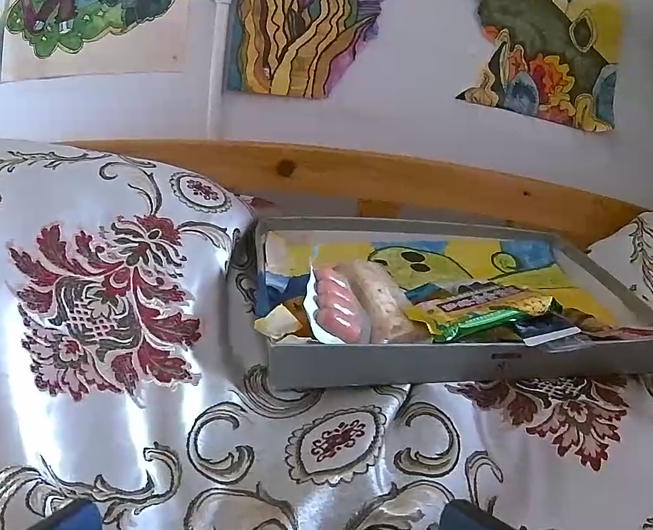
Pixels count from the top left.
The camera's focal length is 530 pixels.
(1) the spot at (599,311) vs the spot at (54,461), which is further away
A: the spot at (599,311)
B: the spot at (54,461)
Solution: A
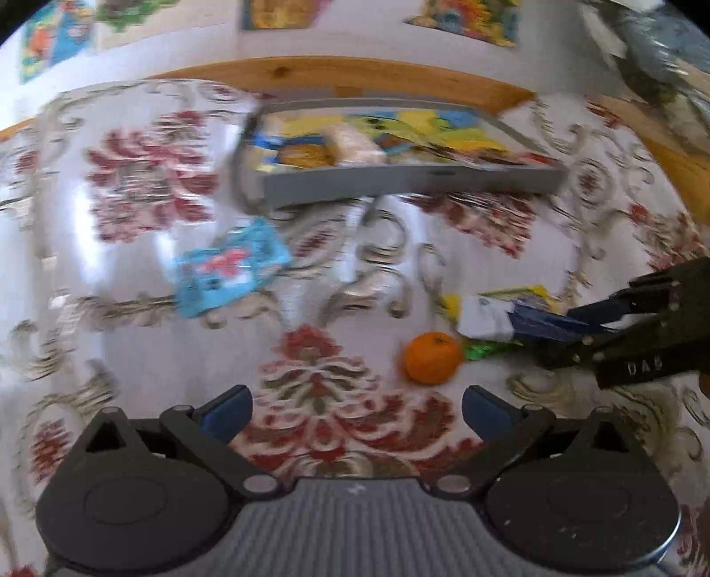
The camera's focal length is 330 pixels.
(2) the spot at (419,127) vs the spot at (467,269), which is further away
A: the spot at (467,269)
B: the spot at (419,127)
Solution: B
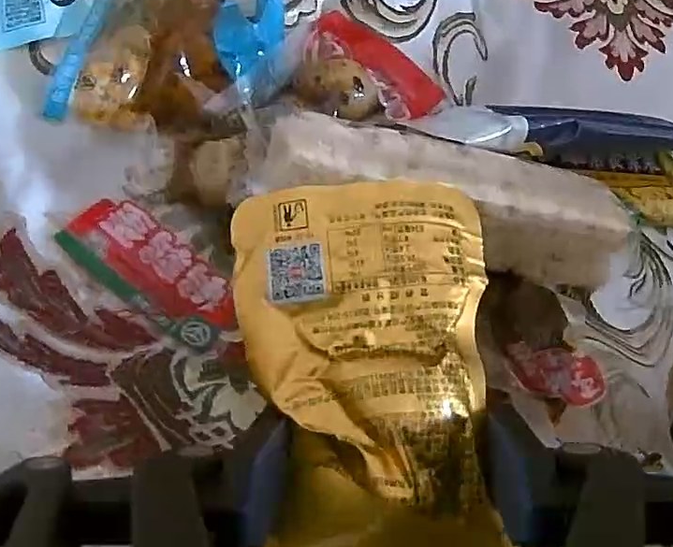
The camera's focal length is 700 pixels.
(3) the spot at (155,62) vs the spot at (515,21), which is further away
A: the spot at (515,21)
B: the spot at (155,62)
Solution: A
